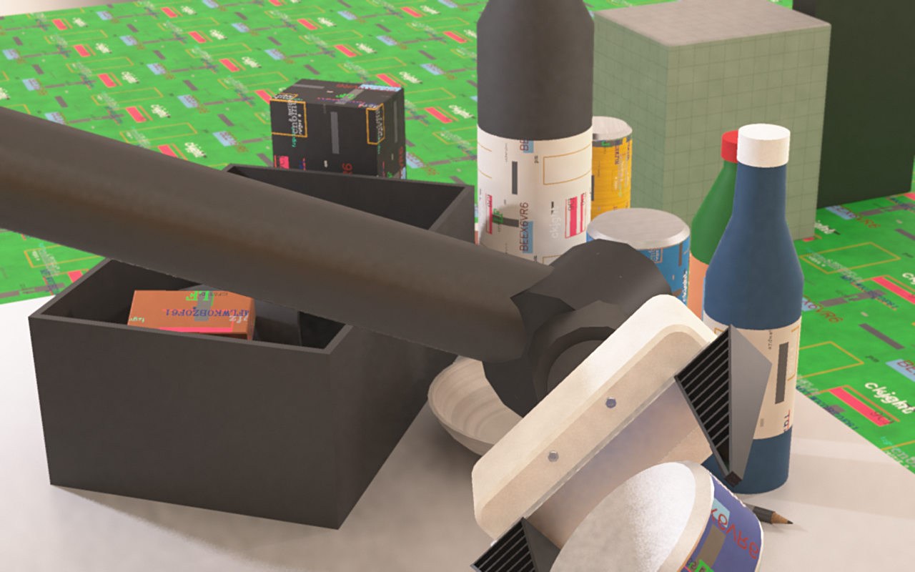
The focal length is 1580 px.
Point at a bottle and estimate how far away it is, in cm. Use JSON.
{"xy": [760, 297], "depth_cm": 94.7}
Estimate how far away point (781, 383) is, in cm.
97.6
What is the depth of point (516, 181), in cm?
118.4
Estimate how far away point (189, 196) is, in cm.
75.7
